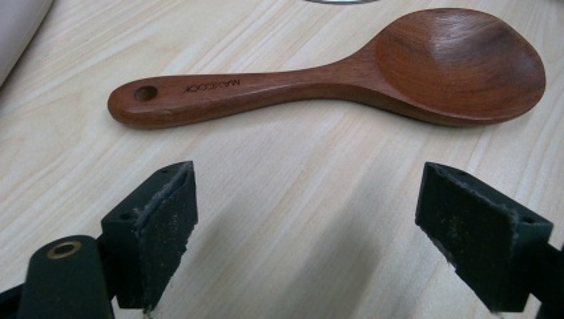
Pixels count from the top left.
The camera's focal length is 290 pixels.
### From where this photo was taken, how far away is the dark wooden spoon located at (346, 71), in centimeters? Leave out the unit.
13.9

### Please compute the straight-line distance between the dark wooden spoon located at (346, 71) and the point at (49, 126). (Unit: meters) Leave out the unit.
0.139

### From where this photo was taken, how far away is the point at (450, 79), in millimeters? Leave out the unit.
152

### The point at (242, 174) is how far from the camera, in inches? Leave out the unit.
5.0

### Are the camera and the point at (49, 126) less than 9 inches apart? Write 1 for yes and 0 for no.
1

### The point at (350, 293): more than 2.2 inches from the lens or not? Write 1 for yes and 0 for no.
1

